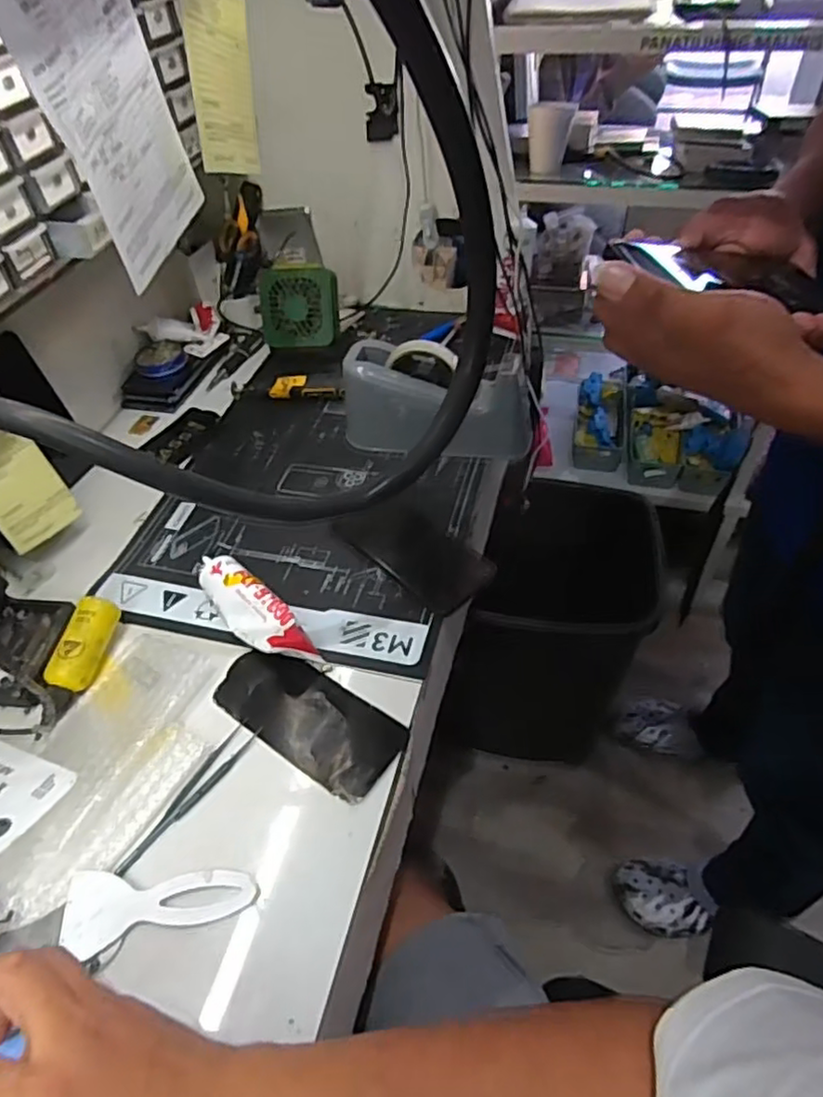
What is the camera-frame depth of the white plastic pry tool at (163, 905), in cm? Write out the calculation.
Edges: (58, 943), (256, 882)
True size across the line of sight: about 13.7 cm
Apparent size = sqrt((256 - 58)^2 + (943 - 882)^2) = 207 px
Focal length: about 650 px
Distance from the camera = focal length * true size / apparent size = 650 * 13.7 / 207 = 43.0 cm
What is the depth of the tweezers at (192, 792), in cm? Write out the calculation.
Edges: (249, 732), (118, 875)
True size across the line of sight: about 14.3 cm
Apparent size = sqrt((249 - 118)^2 + (875 - 732)^2) = 194 px
Distance from the camera = focal length * true size / apparent size = 650 * 14.3 / 194 = 47.9 cm
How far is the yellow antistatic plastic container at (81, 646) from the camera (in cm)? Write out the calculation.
Edges: (106, 599), (62, 690)
True size across the line of sight: about 8.6 cm
Apparent size = sqrt((106 - 62)^2 + (690 - 599)^2) = 101 px
Distance from the camera = focal length * true size / apparent size = 650 * 8.6 / 101 = 55.3 cm
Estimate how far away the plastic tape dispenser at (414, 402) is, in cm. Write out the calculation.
Edges: (343, 394), (529, 406)
True size across the line of sight: about 20.4 cm
Apparent size = sqrt((529 - 343)^2 + (406 - 394)^2) = 186 px
Distance from the camera = focal length * true size / apparent size = 650 * 20.4 / 186 = 71.3 cm
